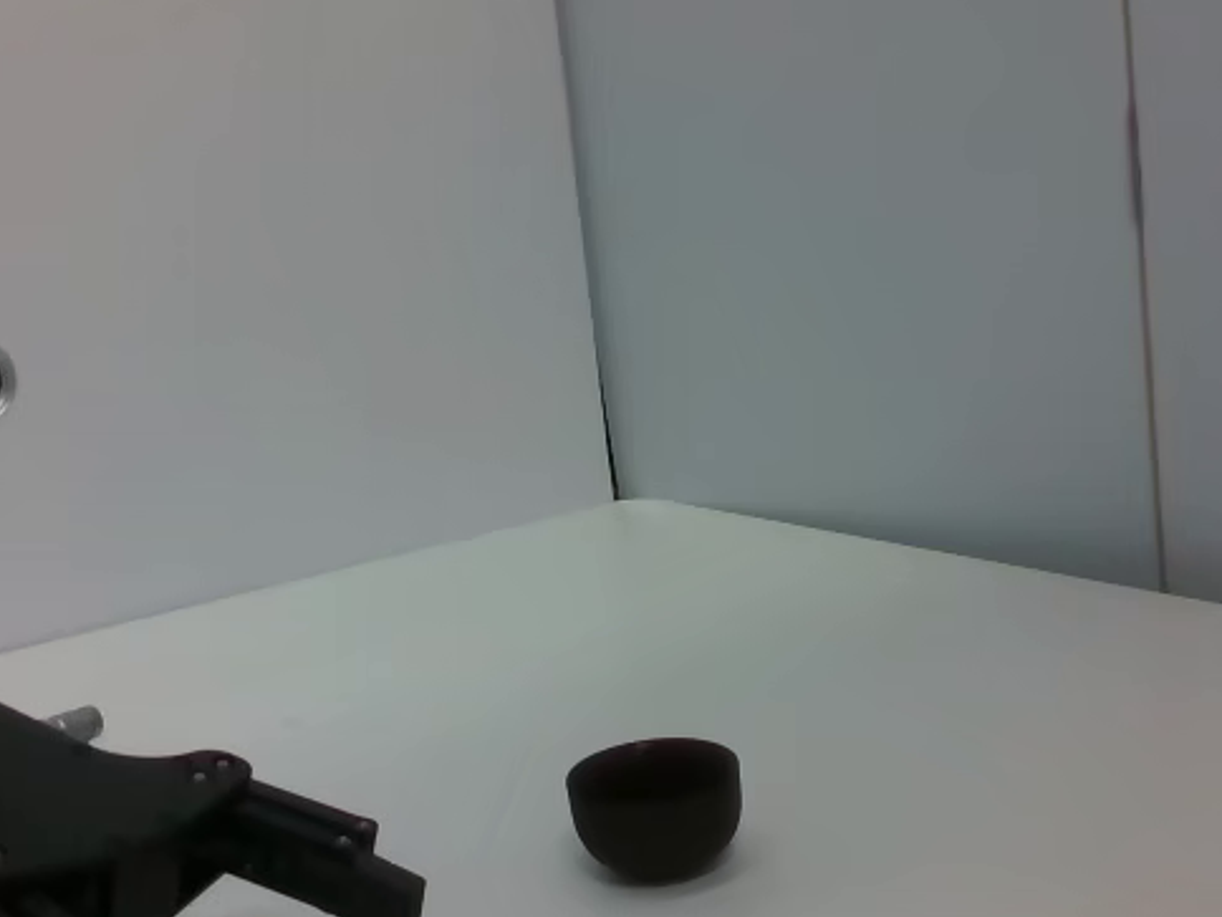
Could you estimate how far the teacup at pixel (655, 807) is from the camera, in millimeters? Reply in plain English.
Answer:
Relative to the camera, the teacup at pixel (655, 807) sits at a depth of 427mm.
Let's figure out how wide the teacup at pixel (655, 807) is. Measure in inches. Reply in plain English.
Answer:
Edge to edge, the teacup at pixel (655, 807) spans 1.9in.
